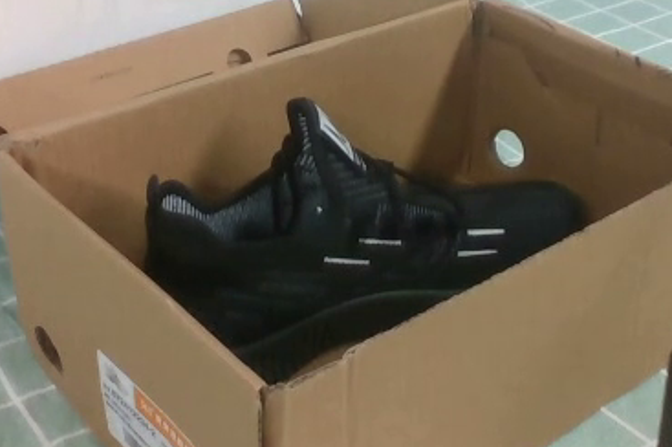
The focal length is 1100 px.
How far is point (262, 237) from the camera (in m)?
0.561
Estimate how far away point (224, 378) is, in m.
0.384
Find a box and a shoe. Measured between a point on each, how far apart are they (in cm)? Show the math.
Box: at (482, 359), depth: about 44.7 cm
Shoe: at (336, 239), depth: about 53.6 cm
Offset across the image: about 7.4 cm
Depth offset = 53.6 - 44.7 = 8.9 cm
Distance = sqrt(offset across the image^2 + depth offset^2) = sqrt(7.4^2 + 8.9^2) = 11.6 cm
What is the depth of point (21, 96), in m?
0.730
